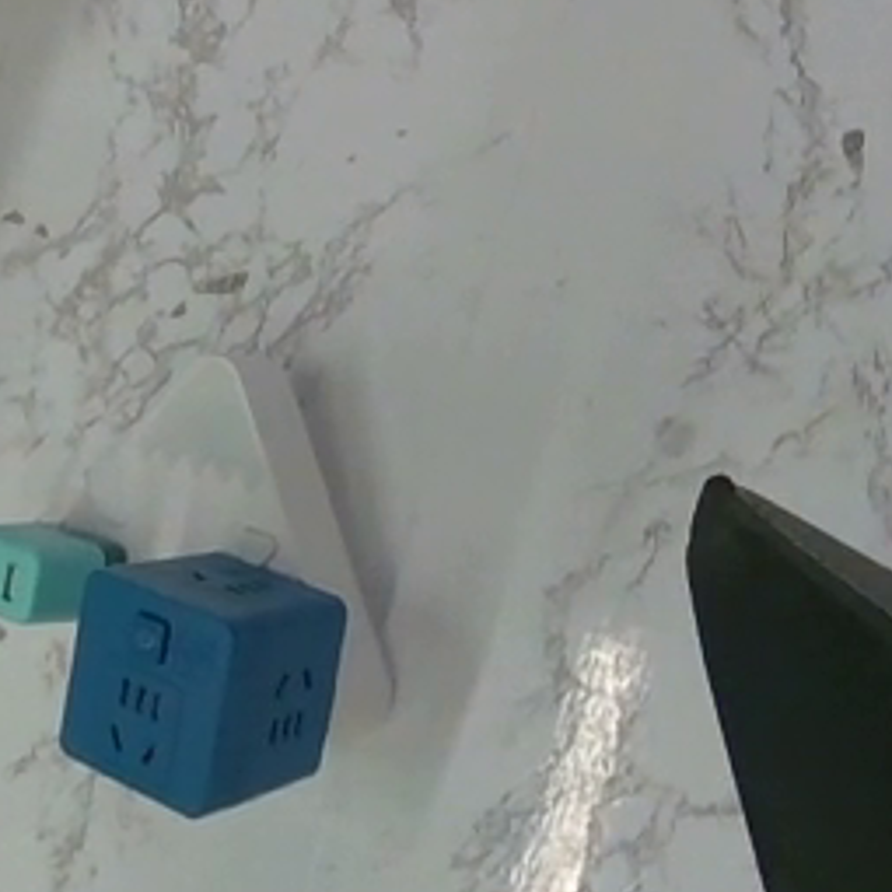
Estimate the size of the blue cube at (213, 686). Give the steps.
Physical size ≈ 7.9 cm
Edge pixels: (75, 664), (331, 705)
Apparent size = √((331 − 75)² + (705 − 664)²) = 259 px
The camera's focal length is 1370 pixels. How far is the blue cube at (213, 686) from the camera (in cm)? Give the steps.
Depth = focal length × physical size ÷ apparent size = 1370 × 7.9 ÷ 259 = 41.8 cm
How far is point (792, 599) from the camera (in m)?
0.12
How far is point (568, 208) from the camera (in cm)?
47.3
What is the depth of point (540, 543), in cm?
44.4
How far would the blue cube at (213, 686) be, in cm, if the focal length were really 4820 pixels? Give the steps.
Depth = focal length × physical size ÷ apparent size = 4820 × 7.9 ÷ 259 = 147.0 cm
